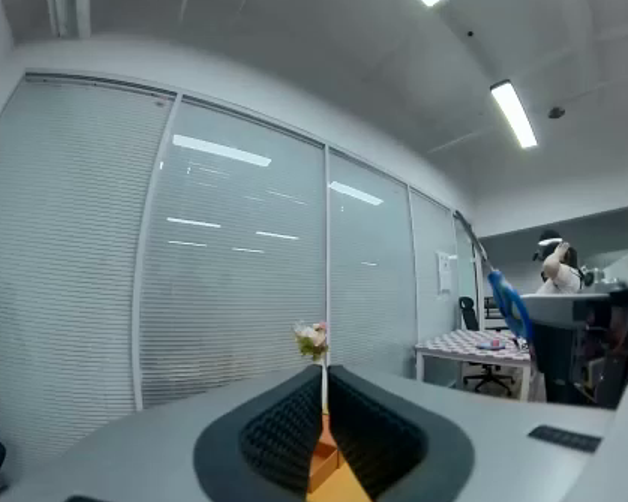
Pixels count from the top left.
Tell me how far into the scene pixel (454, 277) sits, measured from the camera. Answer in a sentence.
The z-distance from the camera to pixel (454, 277) is 103.6 inches.
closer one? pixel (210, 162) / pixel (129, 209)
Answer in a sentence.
Between pixel (210, 162) and pixel (129, 209), the one closer to the camera is pixel (129, 209).
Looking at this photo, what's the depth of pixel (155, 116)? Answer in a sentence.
In this image, the depth of pixel (155, 116) is roughly 41.0 inches.
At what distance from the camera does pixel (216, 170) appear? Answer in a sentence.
The range from the camera to pixel (216, 170) is 47.8 inches.
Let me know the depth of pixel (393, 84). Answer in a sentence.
The depth of pixel (393, 84) is 87.5 inches.
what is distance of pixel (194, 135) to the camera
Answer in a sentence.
From the lens, pixel (194, 135) is about 45.8 inches away.
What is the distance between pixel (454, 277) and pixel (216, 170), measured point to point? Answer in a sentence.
From pixel (454, 277) to pixel (216, 170) it is 113.5 inches.
